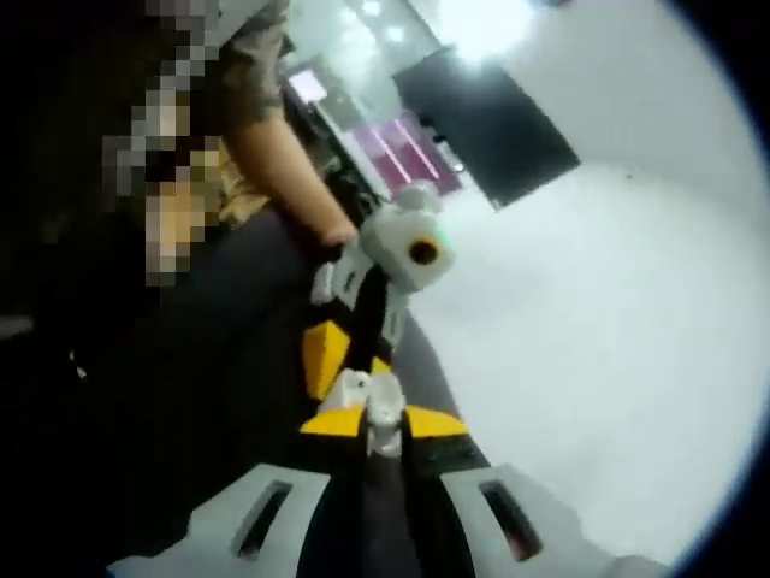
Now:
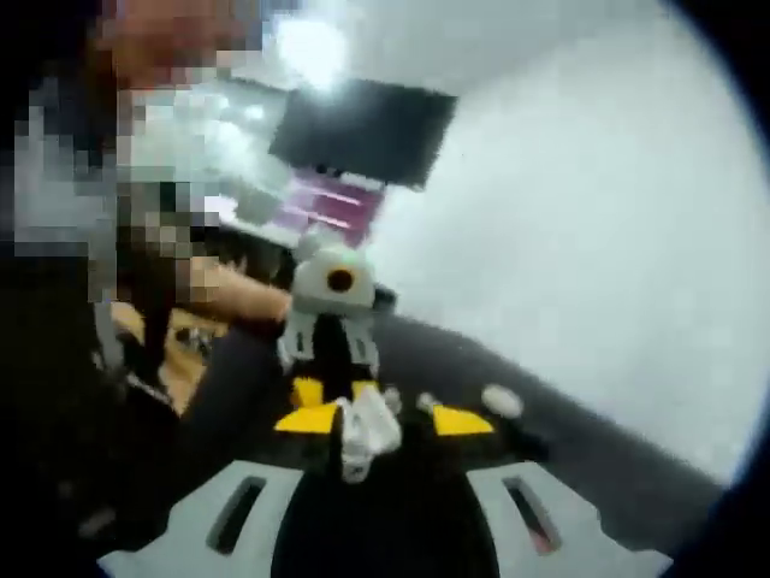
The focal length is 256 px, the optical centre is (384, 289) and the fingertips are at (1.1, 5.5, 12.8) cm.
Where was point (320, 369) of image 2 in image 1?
[352, 323]
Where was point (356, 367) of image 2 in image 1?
[382, 342]
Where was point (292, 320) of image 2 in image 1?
[350, 255]
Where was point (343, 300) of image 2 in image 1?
[408, 271]
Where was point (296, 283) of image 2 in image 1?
[377, 222]
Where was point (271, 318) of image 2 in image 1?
[315, 228]
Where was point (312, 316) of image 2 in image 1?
[371, 263]
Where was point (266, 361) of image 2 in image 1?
[293, 269]
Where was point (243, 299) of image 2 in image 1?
[295, 185]
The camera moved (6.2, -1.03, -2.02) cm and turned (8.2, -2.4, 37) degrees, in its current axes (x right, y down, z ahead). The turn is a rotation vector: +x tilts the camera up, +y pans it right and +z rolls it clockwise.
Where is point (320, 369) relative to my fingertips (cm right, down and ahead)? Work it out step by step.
Match in image 1: (352, 323)
Lens distortion: small
Without the rotation = (352, 323) rotated by (-8.2, 2.4, -37) degrees = (401, 368)
Disparity in x = 401 - 320 = 81 px
Pixels from centre = 401 - 384 = 17 px
Depth = (focal length * move right - pixels from centre * move ahead) / disparity = (256 * 6.2 - 17 * (-2.02)) / 81 = (1587.2 - (-34.34)) / 81 = 1621.54 / 81 = 20.0 cm
Right of the camera ≈ -5.3 cm
Down from the camera ≈ 6.6 cm
From the fingertips = (right, down, depth) - fingertips = (-5.3, 6.6, 20.0) - (1.1, 5.5, 12.8) = (-6.4, 1.1, 7.2) cm
Would closing now pinch that exact spot? no
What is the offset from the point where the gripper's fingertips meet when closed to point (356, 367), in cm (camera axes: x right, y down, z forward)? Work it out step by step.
Match in image 1: (382, 342)
Lens distortion: small
Without the rotation = (382, 342) rotated by (-8.2, 2.4, -37) degrees = (438, 366)
Disparity in x = 438 - 356 = 82 px
Pixels from centre = 438 - 384 = 54 px
Depth = (focal length * move right - pixels from centre * move ahead) / disparity = (256 * 6.2 - 54 * (-2.02)) / 82 = (1587.2 - (-109.08)) / 82 = 1696.28 / 82 = 20.7 cm
Right of the camera ≈ -2.3 cm
Down from the camera ≈ 6.6 cm
From the fingertips = (right, down, depth) - fingertips = (-2.3, 6.6, 20.7) - (1.1, 5.5, 12.8) = (-3.4, 1.1, 7.9) cm
Would closing now pinch that exact spot? no
